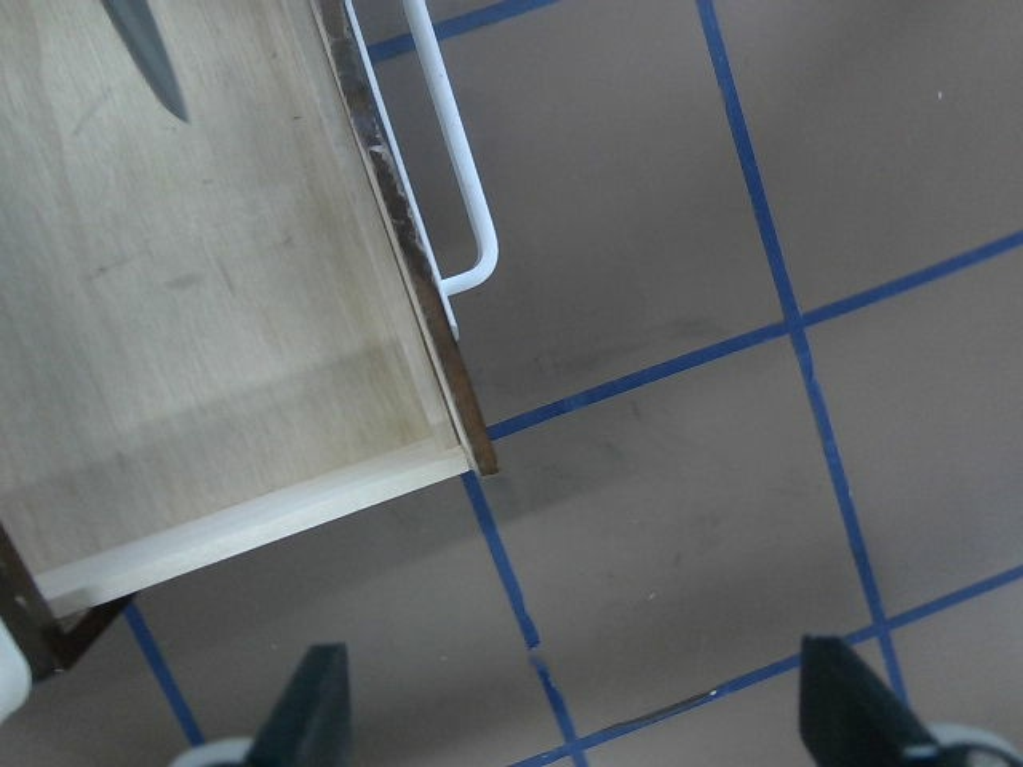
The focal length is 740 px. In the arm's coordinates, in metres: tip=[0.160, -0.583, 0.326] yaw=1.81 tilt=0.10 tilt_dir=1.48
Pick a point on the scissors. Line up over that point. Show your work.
Scissors: at (147, 63)
Going straight down, the gripper lands at: (486, 411)
Offset right in the picture ≈ -0.105 m
Offset up in the picture ≈ 0.143 m
Picture right, in the arm's axes = (cos(yaw), sin(yaw)) = (cos(1.81), sin(1.81)) = (-0.237, 0.972)
Picture up, in the arm's axes = (-sin(yaw), cos(yaw)) = (-0.972, -0.237)
Move = offset right · picture right + offset up · picture up = -0.105 · (-0.237, 0.972) + 0.143 · (-0.972, -0.237) = (-0.114, -0.136) m
Goal = tip + move = (0.160, -0.583) + (-0.114, -0.136) = (0.046, -0.719) m
Distance to move = √((-0.114)² + (-0.136)²) = 0.177 m
Already lined up (within 0.02 m)? 0.177 ≥ 0.02, so no
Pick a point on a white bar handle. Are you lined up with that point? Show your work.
White bar handle: at (427, 48)
Going straight down, the gripper lands at: (486, 411)
Offset right in the picture ≈ -0.030 m
Offset up in the picture ≈ 0.181 m
Picture right, in the arm's axes = (cos(yaw), sin(yaw)) = (cos(1.81), sin(1.81)) = (-0.237, 0.972)
Picture up, in the arm's axes = (-sin(yaw), cos(yaw)) = (-0.972, -0.237)
Move = offset right · picture right + offset up · picture up = -0.030 · (-0.237, 0.972) + 0.181 · (-0.972, -0.237) = (-0.169, -0.072) m
Goal = tip + move = (0.160, -0.583) + (-0.169, -0.072) = (-0.009, -0.655) m
Distance to move = √((-0.169)² + (-0.072)²) = 0.184 m
Lined up (within 0.02 m)? 0.184 ≥ 0.02, so no
